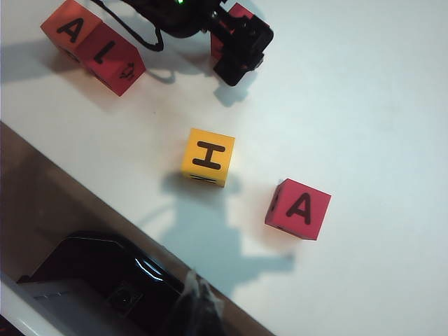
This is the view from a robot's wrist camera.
[request] For alignment with the orange block at (72, 22), how should the TCP move across and up or down in its own frame?
[reply] left: 18.2cm, then up: 3.0cm
[request] how far till the fingertips are even with the orange block at (72, 22)
[reply] ~34.5cm
